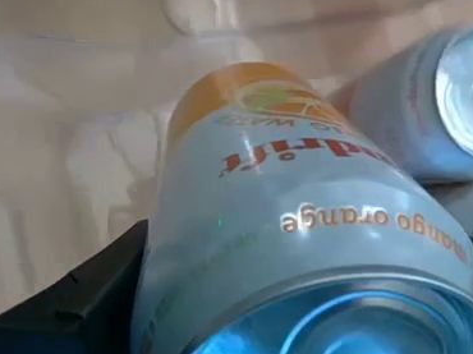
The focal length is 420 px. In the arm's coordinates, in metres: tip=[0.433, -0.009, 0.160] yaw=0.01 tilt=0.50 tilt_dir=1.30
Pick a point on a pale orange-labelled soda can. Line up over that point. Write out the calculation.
Pale orange-labelled soda can: at (312, 240)
Where the gripper would land: (299, 247)
Offset right in the picture ≈ -0.010 m (measured in the arm's xy plane; from this camera angle, the point appears right of the landing spot)
Offset up in the picture ≈ 0.003 m
Picture right, in the arm's axes = (cos(yaw), sin(yaw)) = (cos(0.01), sin(0.01)) = (1.000, 0.010)
Picture up, in the arm's axes = (-sin(yaw), cos(yaw)) = (-0.010, 1.000)
Move = offset right × picture right + offset up × picture up = -0.010 × (1.000, 0.010) + 0.003 × (-0.010, 1.000) = (-0.010, 0.003) m
New position = tip + move = (0.433, -0.009) + (-0.010, 0.003) = (0.423, -0.006) m
Distance to move = √((-0.010)² + 0.003²) = 0.010 m
Lined up before the move (within 0.02 m)? 0.010 < 0.02, so yes
